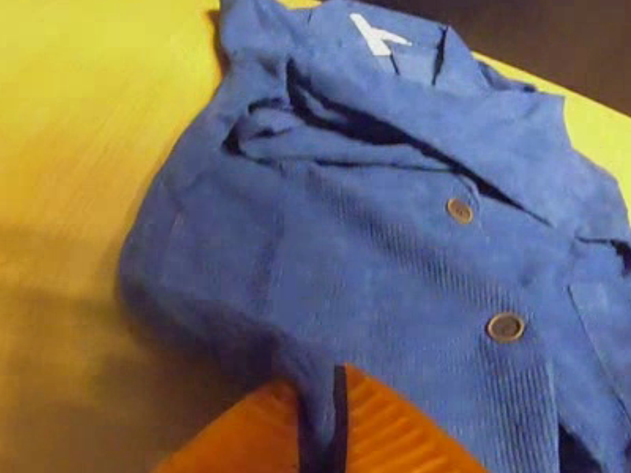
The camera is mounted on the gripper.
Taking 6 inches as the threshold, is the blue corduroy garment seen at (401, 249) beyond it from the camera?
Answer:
Yes.
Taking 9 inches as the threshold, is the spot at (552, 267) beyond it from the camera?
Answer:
Yes.
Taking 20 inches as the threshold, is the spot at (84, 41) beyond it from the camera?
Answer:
No.
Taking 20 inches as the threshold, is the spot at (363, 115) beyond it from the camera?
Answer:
No.
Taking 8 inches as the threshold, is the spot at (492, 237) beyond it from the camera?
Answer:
Yes.
